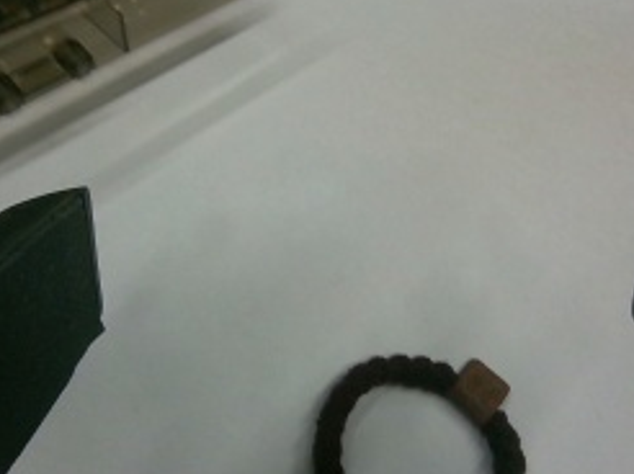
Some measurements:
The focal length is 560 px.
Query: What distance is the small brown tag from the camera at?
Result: about 6.8 inches
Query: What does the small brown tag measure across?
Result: about 0.6 inches
